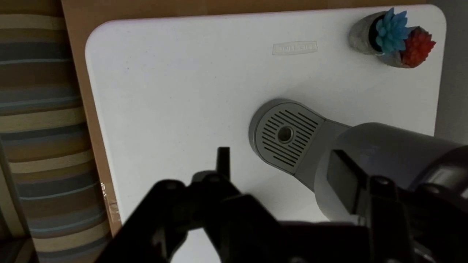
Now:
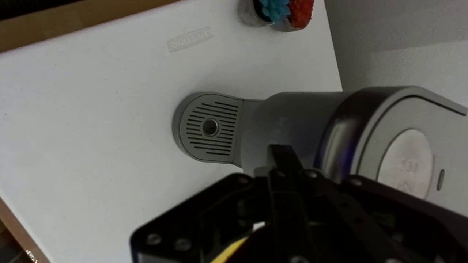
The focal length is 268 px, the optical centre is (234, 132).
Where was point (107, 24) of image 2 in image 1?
[228, 16]
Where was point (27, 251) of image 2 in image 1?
[101, 183]
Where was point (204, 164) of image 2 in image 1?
[268, 166]
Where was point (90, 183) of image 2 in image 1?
[168, 147]
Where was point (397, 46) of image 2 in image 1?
out of view
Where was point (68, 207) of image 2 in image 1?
[145, 160]
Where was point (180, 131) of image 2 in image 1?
[257, 128]
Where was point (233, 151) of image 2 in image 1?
[298, 163]
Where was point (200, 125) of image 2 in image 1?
[277, 129]
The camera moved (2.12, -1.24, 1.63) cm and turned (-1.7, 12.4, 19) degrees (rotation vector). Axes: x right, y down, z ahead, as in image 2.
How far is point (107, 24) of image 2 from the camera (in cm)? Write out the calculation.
In image 1: (228, 16)
Lens distortion: small
With the camera's turn undone = (228, 16) rotated by (1.7, -12.4, -19) degrees = (128, 20)
Shift in x = 128 - 107 = 21 px
Pixels from centre = 128 - 234 = -106 px
Depth = (focal length * move right - pixels from centre * move ahead) / shift = (268 * 2.12 - (-106) * 1.63) / 21 = (568.16 - (-172.78)) / 21 = 740.94 / 21 = 35.3 cm
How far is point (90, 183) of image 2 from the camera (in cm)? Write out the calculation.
In image 1: (168, 147)
Lens distortion: small
With the camera's turn undone = (168, 147) rotated by (1.7, -12.4, -19) degrees = (111, 172)
Shift in x = 111 - 90 = 21 px
Pixels from centre = 111 - 234 = -123 px
Depth = (focal length * move right - pixels from centre * move ahead) / shift = (268 * 2.12 - (-123) * 1.63) / 21 = (568.16 - (-200.49)) / 21 = 768.65 / 21 = 36.6 cm
